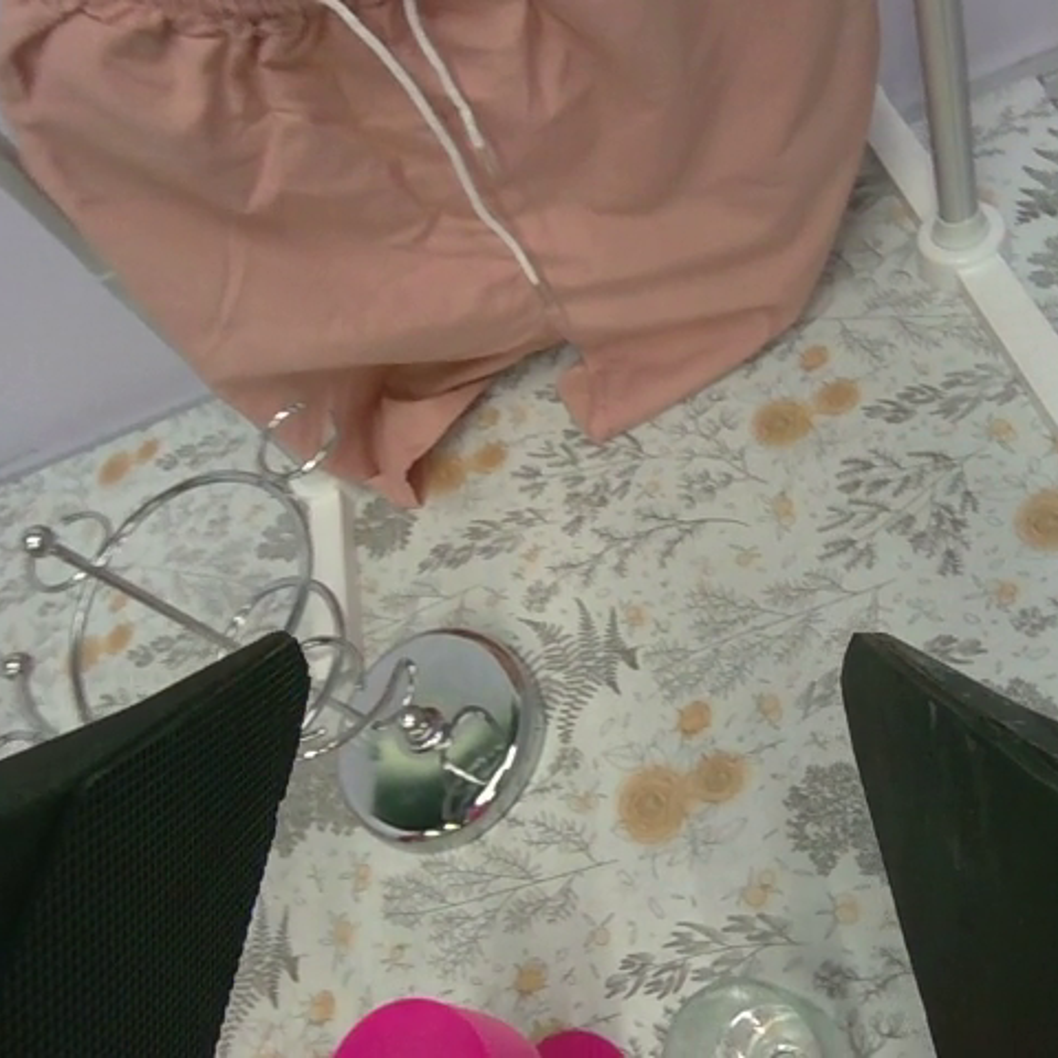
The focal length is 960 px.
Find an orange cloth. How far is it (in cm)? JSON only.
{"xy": [230, 144], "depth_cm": 49.7}
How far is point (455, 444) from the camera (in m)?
0.752
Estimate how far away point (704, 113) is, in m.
0.524
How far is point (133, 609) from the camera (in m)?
0.808
